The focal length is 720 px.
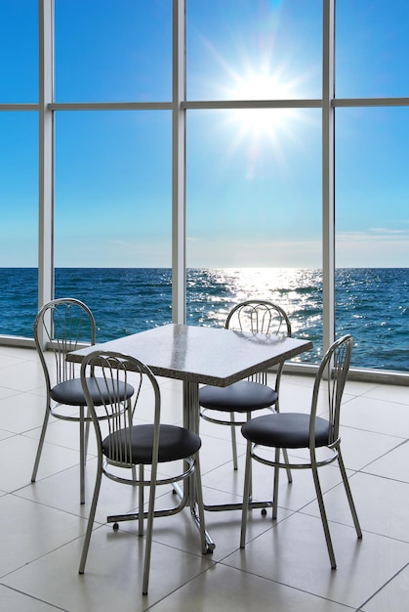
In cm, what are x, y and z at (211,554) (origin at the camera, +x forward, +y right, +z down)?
(258, 2, 89)

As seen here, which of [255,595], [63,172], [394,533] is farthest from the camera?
[63,172]

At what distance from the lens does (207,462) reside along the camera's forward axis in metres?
3.49

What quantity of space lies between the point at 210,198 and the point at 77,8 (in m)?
4.92

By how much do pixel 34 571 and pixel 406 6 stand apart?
1307cm

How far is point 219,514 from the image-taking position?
2.92m

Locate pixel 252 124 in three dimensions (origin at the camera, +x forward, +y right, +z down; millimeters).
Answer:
(12570, 832, -3150)

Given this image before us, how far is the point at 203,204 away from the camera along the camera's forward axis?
16.7m

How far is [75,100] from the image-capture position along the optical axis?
16656 mm

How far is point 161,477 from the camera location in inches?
129

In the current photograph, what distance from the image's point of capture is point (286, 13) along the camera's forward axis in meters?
7.84

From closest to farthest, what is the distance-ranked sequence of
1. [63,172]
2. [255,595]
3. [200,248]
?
[255,595] → [200,248] → [63,172]

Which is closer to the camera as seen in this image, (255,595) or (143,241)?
(255,595)

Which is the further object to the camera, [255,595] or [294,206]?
[294,206]

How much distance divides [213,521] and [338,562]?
1.81 feet

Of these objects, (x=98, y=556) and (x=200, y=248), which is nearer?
(x=98, y=556)

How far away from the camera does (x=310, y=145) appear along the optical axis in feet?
56.5

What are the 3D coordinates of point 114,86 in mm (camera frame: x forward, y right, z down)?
(16625, -2066, -5041)

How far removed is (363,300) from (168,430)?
14.8m

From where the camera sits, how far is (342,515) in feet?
9.53

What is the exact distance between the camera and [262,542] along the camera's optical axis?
2688mm

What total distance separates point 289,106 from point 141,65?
481 inches

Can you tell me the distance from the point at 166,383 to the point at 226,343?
199 centimetres
